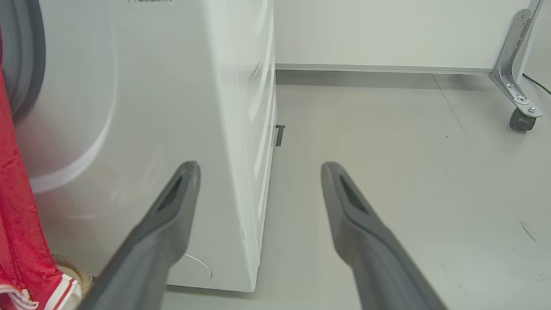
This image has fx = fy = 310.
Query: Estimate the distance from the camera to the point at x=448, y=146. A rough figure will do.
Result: The distance from the camera to the point at x=448, y=146 comes out to 68 centimeters.
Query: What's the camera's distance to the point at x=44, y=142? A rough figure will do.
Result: The z-distance from the camera to the point at x=44, y=142 is 27 centimeters.
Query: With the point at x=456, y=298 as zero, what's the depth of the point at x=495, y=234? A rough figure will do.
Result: Subtracting the depth of the point at x=456, y=298 from that of the point at x=495, y=234 gives 8 centimeters.
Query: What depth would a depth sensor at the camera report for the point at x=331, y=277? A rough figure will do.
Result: The camera depth at the point at x=331, y=277 is 46 centimeters.
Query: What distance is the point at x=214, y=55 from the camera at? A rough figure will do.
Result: The distance between the lens and the point at x=214, y=55 is 20 centimeters.
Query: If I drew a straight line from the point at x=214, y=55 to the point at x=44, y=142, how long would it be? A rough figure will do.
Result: The point at x=44, y=142 lies at a distance from the point at x=214, y=55 of about 20 centimeters.
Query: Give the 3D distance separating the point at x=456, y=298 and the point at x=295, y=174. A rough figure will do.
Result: The distance separating the point at x=456, y=298 and the point at x=295, y=174 is roughly 33 centimeters.
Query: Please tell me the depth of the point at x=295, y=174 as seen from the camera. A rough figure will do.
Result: The camera depth at the point at x=295, y=174 is 63 centimeters.
